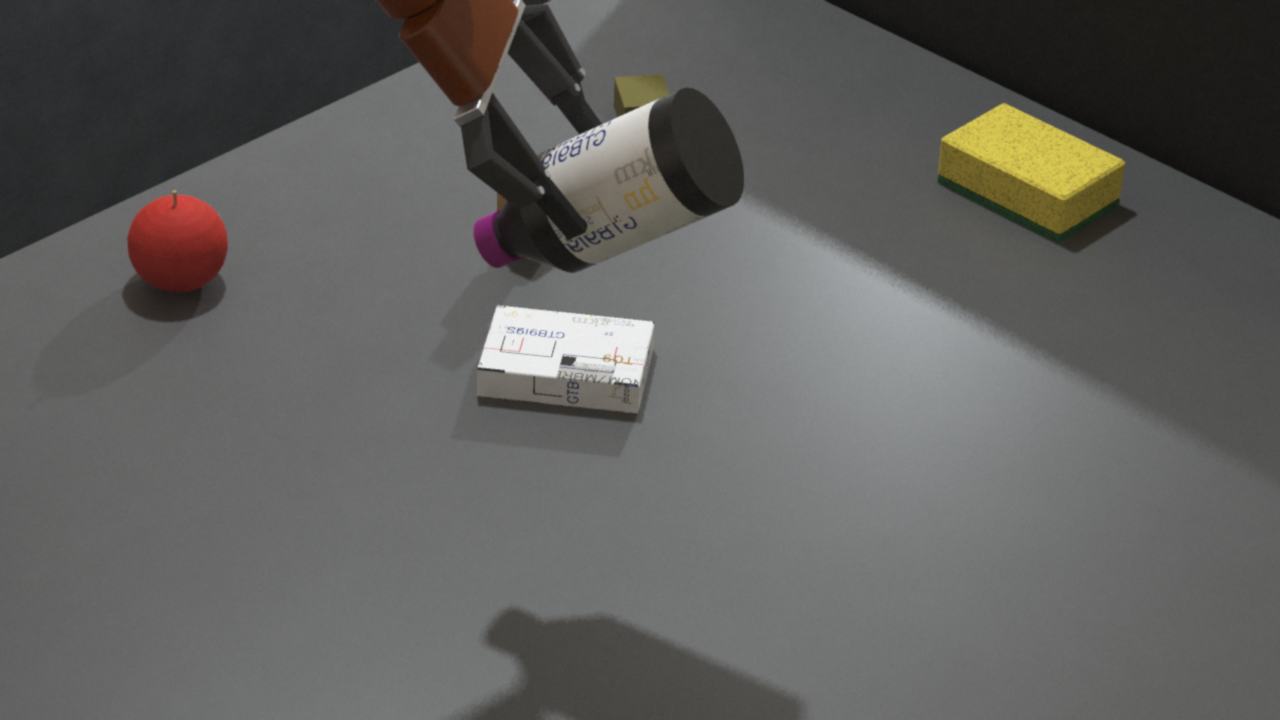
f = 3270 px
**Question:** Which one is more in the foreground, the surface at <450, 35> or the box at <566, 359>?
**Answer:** The surface at <450, 35>

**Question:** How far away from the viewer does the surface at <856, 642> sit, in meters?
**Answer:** 1.86 metres

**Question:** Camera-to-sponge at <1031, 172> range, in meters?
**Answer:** 2.21 metres

